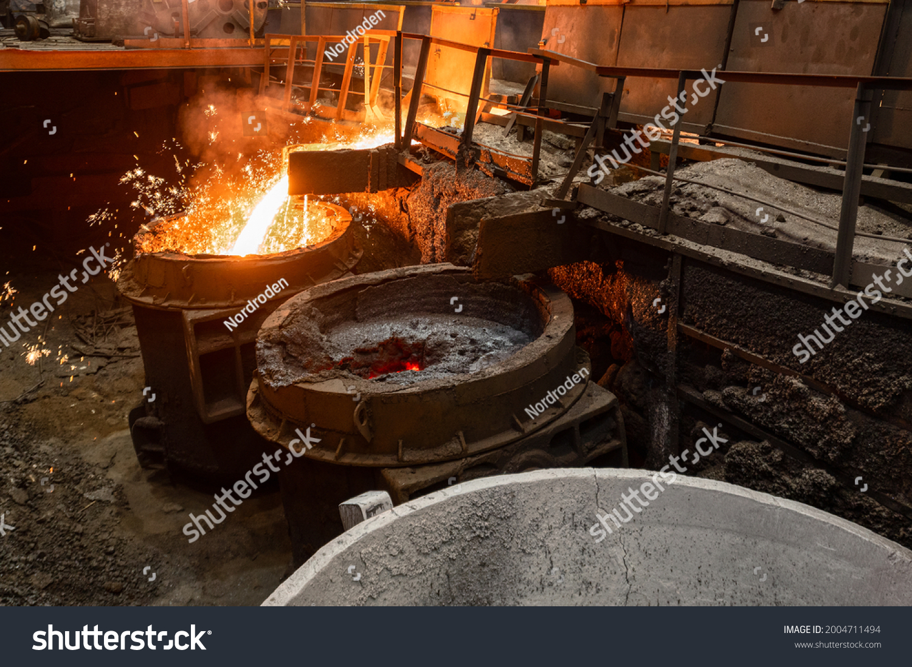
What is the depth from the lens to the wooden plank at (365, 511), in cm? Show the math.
Edges: (340, 518), (389, 495)
Real size across the line of sight ≈ 22.6 cm
Size in pixels = √((389 − 340)² + (518 − 495)²) = 54 px
Focal length ≈ 680 px
Distance = focal length × real size ÷ size in pixels = 680 × 22.6 ÷ 54 = 284.6 cm
